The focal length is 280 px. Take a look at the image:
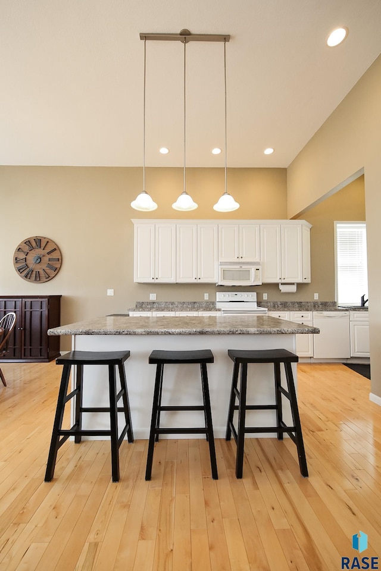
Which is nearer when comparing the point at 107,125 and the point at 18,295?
the point at 107,125

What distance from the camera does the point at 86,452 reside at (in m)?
1.96

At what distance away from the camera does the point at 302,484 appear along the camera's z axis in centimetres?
160

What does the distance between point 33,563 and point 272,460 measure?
1.38 metres

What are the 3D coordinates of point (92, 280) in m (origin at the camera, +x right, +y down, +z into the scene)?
(-1.71, -0.09, 4.85)

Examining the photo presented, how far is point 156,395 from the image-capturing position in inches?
68.7

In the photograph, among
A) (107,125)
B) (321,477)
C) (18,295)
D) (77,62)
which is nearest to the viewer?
(321,477)

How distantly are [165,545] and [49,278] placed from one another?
14.7 ft

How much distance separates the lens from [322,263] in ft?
15.8

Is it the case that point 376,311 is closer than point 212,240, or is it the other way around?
point 376,311

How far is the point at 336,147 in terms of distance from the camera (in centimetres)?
336

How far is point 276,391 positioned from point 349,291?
3619 mm

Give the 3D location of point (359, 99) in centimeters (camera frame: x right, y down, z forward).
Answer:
(178, -196, 292)

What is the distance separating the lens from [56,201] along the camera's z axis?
16.0 feet

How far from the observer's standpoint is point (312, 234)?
190 inches

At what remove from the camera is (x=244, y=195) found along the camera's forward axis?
16.4ft

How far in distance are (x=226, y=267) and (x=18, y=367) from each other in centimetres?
350

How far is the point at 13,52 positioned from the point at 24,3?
1.92 feet

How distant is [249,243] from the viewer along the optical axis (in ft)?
15.0

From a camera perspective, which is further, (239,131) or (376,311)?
(239,131)

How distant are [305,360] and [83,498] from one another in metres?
3.78

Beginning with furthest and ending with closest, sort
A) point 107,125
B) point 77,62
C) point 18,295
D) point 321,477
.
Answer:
point 18,295
point 107,125
point 77,62
point 321,477

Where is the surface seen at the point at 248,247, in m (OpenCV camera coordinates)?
(0.96, -0.62, 4.57)
